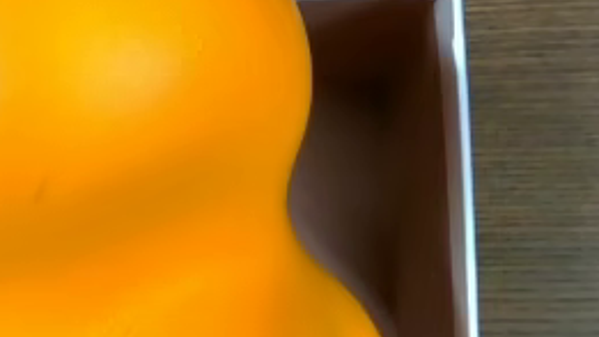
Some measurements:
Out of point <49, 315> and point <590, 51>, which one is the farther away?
point <590, 51>
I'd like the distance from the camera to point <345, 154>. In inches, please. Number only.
8.8
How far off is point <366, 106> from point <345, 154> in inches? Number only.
0.6
